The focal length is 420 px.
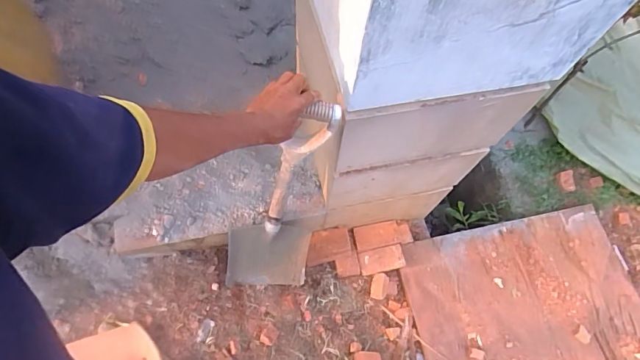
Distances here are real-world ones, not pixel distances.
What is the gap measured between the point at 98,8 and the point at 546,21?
99.7cm

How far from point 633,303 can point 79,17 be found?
183.9 centimetres

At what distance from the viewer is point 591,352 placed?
131.0 centimetres

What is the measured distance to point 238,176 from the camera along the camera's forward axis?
47.66 inches

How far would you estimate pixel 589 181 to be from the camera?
1.55 meters

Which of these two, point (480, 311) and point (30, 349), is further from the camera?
point (480, 311)

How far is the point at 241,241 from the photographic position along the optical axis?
45.69 inches

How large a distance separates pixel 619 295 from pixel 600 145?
1.679 feet

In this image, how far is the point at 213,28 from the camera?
1197 mm

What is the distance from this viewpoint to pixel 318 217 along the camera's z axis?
121.1 cm

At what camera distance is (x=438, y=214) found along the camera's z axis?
2015 mm

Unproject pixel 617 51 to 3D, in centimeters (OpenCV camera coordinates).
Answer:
(118.6, -51.5, 166.2)

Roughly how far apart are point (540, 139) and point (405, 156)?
0.91 meters

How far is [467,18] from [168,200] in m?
0.91

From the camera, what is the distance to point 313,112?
25.60 inches

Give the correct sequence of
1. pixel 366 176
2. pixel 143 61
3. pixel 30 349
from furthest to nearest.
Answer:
pixel 143 61, pixel 366 176, pixel 30 349

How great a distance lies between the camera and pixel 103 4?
40.69 inches

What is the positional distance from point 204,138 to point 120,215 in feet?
2.52

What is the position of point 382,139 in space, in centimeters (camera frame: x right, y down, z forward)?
(12.5, -8.1, 83.8)

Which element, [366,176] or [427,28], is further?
[366,176]

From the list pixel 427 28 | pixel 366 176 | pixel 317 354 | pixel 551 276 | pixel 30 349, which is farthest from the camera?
pixel 551 276

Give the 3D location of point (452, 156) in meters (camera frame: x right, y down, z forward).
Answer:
(0.313, -0.057, 0.989)
